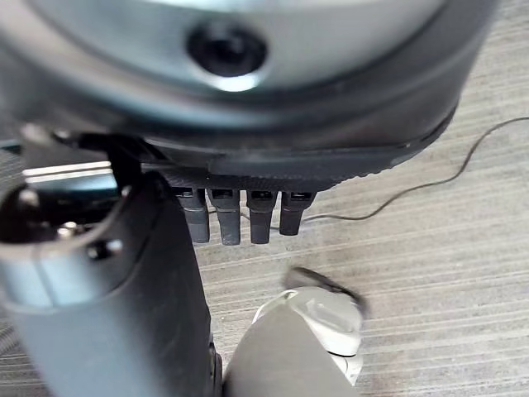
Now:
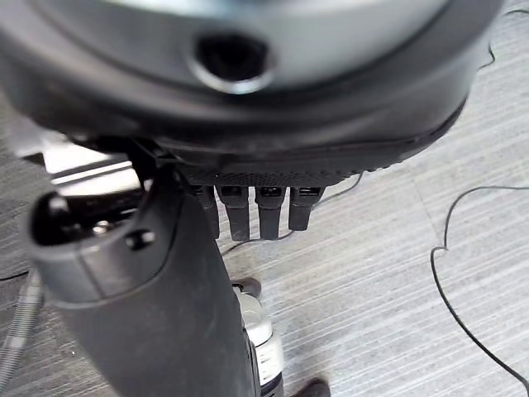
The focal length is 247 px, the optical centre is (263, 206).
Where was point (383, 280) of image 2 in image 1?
[470, 291]
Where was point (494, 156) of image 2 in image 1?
out of view
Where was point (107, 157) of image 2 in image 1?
moved
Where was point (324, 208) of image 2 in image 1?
[411, 198]
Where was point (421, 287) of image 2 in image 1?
[518, 309]
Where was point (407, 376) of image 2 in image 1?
out of view
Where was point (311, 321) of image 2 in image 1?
[373, 316]
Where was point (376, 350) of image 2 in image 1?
[447, 368]
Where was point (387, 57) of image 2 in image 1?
on the gripper
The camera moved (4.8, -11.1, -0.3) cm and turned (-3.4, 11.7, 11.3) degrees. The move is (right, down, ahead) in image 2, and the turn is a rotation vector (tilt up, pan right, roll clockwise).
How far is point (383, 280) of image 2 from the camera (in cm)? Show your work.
Same point in image 1: (470, 291)
Lens distortion: small
With the camera's turn undone = (470, 291) rotated by (3.4, -11.7, -11.3) degrees = (403, 234)
Shift in y = 234 − 280 = -46 px
Pixels from centre = 234 − 206 = 28 px
Depth = (focal length × move down − pixels from centre × move ahead) ÷ shift = (247 × (-11.1) − 28 × (-0.3)) ÷ (-46) = (-2741.7 − (-8.4)) ÷ (-46) = -2733.3 ÷ (-46) = 59.4 cm
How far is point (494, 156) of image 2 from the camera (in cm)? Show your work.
Same point in image 1: out of view, so can't triangulate
Depth ≈ 61.3 cm
